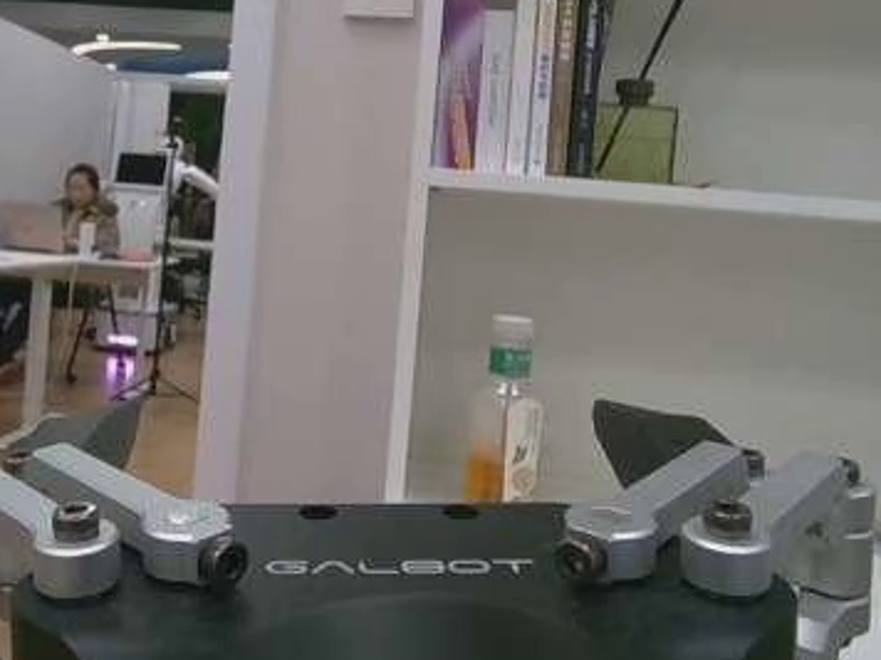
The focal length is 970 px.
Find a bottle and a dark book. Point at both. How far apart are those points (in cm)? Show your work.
Bottle: at (503, 423), depth ~ 93.2 cm
Dark book: at (565, 65), depth ~ 98.2 cm
Offset in the image plane ~ 35.9 cm
Depth offset = 98.2 - 93.2 = 5.0 cm
Straight-line distance = sqrt(offset in the image plane**2 + depth offset**2) = sqrt(35.9**2 + 5.0**2) = 36.2 cm
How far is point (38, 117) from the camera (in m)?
6.397
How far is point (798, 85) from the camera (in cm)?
113.0
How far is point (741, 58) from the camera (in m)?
1.139
